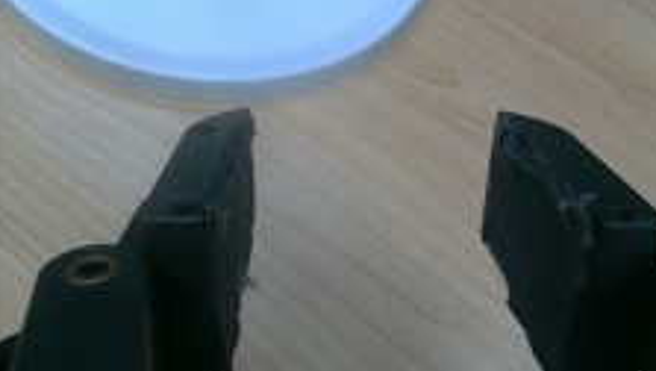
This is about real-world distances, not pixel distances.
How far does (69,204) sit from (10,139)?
0.110 feet

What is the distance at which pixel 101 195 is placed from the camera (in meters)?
0.218

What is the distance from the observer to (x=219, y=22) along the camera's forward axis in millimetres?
250

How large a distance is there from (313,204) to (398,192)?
33 millimetres

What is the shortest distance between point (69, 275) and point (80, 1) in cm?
20.1

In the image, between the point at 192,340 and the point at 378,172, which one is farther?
the point at 378,172

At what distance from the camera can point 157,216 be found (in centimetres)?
7.4

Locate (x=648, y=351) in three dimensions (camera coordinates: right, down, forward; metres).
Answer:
(0.039, 0.020, 0.080)

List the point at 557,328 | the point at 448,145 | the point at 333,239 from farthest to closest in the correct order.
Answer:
1. the point at 448,145
2. the point at 333,239
3. the point at 557,328

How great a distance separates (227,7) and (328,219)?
0.096m

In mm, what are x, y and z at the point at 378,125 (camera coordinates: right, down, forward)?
(20, -24, 255)

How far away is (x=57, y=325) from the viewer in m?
0.063

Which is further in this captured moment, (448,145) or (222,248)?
(448,145)

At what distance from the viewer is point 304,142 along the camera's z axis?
9.62 inches

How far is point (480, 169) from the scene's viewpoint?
0.255m

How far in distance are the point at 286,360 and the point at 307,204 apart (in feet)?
0.181

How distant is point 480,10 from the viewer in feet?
0.972

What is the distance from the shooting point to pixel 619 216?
0.248ft

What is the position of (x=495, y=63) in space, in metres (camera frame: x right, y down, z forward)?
(0.074, -0.054, 0.282)

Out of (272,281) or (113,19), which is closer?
(272,281)

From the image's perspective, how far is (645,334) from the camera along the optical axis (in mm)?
80

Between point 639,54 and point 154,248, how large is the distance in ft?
0.958

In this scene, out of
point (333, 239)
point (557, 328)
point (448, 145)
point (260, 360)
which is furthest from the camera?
point (448, 145)
